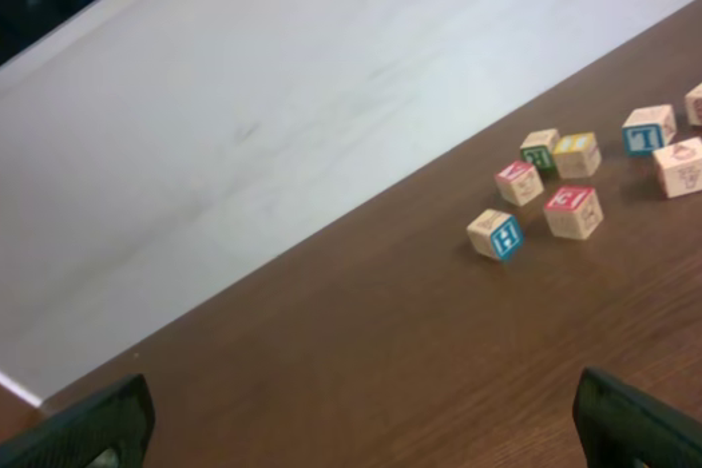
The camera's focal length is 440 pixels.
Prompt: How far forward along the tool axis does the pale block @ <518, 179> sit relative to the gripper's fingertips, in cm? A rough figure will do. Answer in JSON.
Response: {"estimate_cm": 33}

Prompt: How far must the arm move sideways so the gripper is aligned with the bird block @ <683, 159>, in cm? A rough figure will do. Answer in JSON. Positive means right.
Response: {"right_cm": 23}

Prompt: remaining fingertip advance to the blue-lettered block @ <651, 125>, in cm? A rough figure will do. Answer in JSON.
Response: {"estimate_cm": 31}

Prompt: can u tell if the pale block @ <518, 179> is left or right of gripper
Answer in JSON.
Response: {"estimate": "right"}

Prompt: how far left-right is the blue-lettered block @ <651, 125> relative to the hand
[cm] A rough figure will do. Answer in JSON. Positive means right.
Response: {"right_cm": 25}

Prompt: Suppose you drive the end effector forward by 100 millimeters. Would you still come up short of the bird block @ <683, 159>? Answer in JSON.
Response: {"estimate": true}

